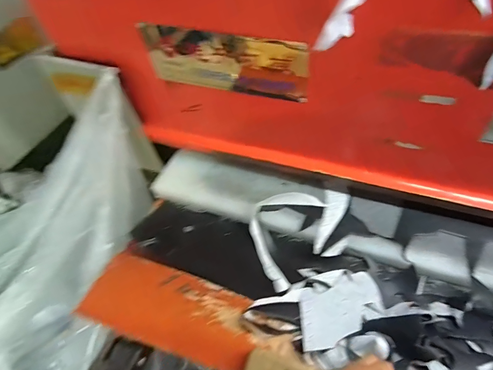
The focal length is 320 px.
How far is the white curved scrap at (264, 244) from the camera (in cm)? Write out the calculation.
Opposite edges: (350, 196), (272, 285)
Physical span ≈ 22.4 cm
Span in pixels = √((350 − 272)² + (285 − 196)²) = 118 px
Distance = focal length × physical span / span in pixels = 320 × 22.4 / 118 = 60.7 cm
